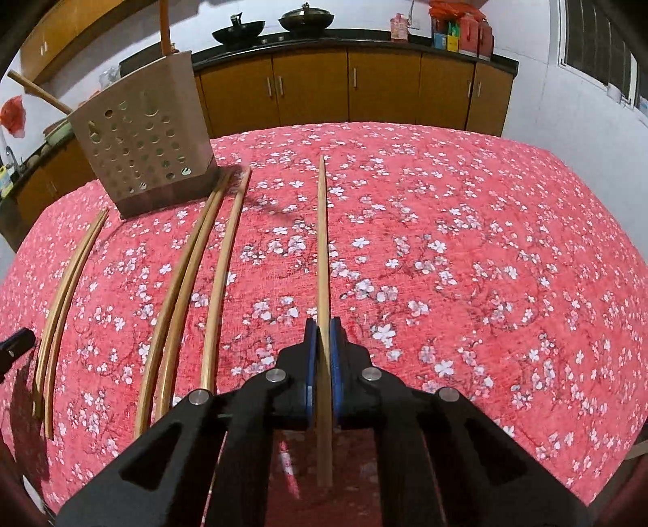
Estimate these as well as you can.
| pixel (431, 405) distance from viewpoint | 6.2 cm |
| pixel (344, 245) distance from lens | 17.0 cm |
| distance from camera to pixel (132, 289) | 15.2 cm |
